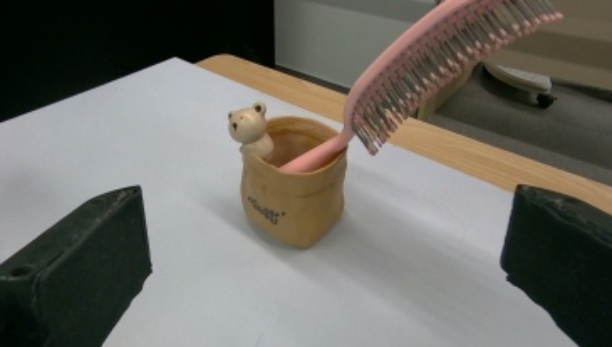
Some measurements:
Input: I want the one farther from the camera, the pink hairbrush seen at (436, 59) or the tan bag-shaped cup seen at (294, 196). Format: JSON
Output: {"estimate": "tan bag-shaped cup"}
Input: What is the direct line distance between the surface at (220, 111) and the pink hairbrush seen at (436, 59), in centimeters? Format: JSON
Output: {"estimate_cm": 31.7}
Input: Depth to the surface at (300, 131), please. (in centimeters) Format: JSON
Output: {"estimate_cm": 29.6}
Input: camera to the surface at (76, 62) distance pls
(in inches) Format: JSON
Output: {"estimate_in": 48.3}
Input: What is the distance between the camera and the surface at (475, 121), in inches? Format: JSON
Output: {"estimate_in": 62.6}
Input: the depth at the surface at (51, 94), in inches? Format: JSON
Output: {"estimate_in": 47.5}
